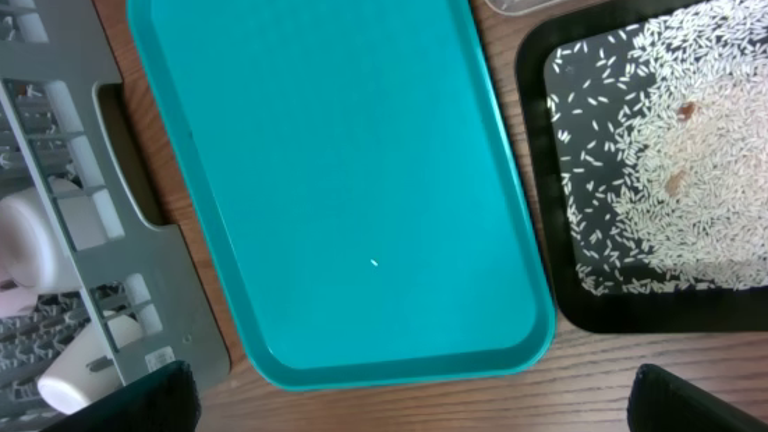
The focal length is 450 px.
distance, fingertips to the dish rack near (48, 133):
0.45 m
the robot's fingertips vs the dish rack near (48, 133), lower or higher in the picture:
lower
